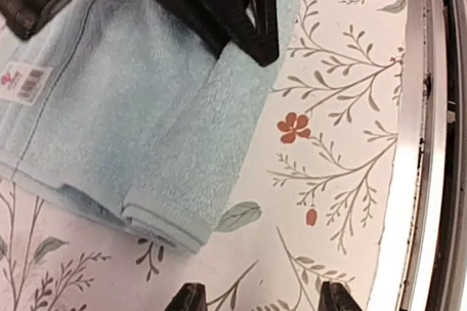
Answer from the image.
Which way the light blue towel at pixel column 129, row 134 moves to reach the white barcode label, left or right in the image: left.
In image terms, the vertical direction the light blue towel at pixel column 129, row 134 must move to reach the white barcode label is up.
